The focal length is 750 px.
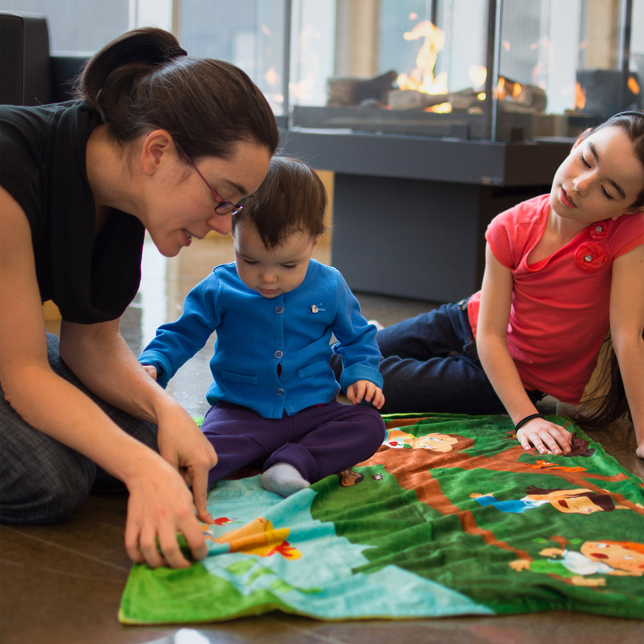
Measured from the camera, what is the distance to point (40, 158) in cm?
102

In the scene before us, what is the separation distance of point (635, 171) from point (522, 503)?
682 mm

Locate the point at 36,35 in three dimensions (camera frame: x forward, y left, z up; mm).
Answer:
(2459, 937, 938)

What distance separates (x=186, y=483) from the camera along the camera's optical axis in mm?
1066

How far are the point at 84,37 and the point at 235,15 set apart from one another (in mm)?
1072

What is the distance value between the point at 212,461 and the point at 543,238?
3.04 feet

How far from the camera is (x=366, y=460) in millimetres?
1362

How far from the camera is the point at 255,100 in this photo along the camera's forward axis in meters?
1.01

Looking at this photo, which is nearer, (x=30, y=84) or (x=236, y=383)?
(x=236, y=383)

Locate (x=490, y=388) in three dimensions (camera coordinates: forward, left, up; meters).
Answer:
(1.68, -0.38, -0.15)

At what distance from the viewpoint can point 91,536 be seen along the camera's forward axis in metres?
1.06

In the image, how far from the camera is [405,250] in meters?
2.93

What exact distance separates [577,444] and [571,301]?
0.99 ft

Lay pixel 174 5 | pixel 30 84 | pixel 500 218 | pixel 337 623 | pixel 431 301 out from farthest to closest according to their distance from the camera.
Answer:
pixel 174 5 → pixel 431 301 → pixel 30 84 → pixel 500 218 → pixel 337 623

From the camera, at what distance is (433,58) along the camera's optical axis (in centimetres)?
287

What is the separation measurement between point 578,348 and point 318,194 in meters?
0.73

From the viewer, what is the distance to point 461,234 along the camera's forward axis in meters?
2.75

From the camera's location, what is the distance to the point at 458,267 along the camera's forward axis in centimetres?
277

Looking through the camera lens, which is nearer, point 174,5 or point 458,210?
point 458,210

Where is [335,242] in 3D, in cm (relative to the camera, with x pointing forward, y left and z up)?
(314, -6, 33)

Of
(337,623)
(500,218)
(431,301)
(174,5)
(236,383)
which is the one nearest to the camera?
(337,623)

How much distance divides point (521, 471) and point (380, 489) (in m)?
0.29
